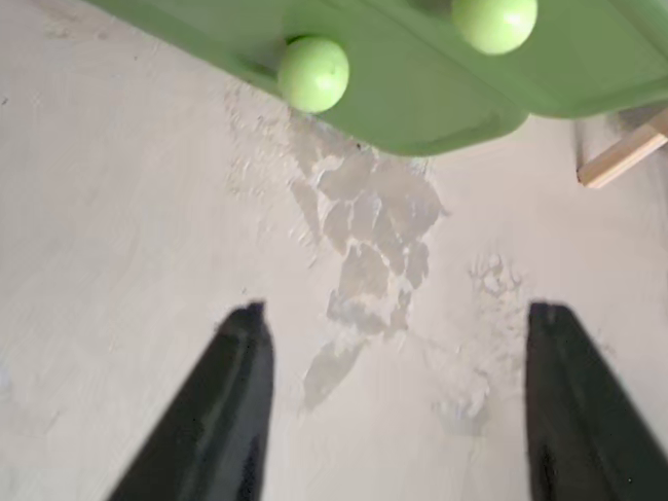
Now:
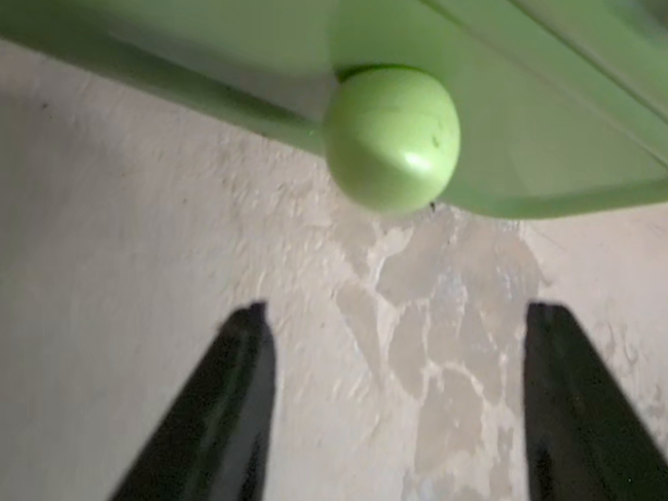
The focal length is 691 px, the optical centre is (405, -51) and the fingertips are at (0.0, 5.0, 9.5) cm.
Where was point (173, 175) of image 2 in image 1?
[199, 100]
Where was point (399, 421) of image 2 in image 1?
[329, 263]
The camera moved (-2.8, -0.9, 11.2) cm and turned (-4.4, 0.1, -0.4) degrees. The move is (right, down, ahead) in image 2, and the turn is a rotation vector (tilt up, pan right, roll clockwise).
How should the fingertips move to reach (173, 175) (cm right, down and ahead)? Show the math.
Match in image 1: (199, 100)
Lens distortion: small
With the camera's turn undone = (199, 100) rotated by (4.4, -0.1, 0.4) degrees = (200, 44)
Shift in y = 44 - 175 = -131 px
Pixels from centre = 44 - (-51) = 95 px
Depth = (focal length × move down - pixels from centre × move ahead) / shift = (691 × (-0.9) - 95 × 11.2) / (-131) = (-621.9 - 1064) / (-131) = -1685.9 / (-131) = 12.9 cm
Right of the camera ≈ -4.3 cm
Down from the camera ≈ 3.9 cm
Offset = (right, down, depth) - fingertips = (-4.3, 3.9, 12.9) - (0.0, 5.0, 9.5) = (-4.3, -1.1, 3.4) cm
Would the fingertips close on that exact spot? no
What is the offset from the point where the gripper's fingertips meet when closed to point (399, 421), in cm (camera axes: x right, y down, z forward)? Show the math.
Match in image 1: (329, 263)
Lens distortion: small
With the camera's turn undone = (329, 263) rotated by (4.4, -0.1, 0.4) degrees = (328, 201)
Shift in y = 201 - 421 = -220 px
Pixels from centre = 201 - (-51) = 252 px
Depth = (focal length × move down - pixels from centre × move ahead) / shift = (691 × (-0.9) - 252 × 11.2) / (-220) = (-621.9 - 2822.4) / (-220) = -3444.3 / (-220) = 15.7 cm
Right of the camera ≈ -0.1 cm
Down from the camera ≈ 10.1 cm
Offset = (right, down, depth) - fingertips = (-0.1, 10.1, 15.7) - (0.0, 5.0, 9.5) = (-0.1, 5.1, 6.2) cm
Would the fingertips close on that exact spot? no
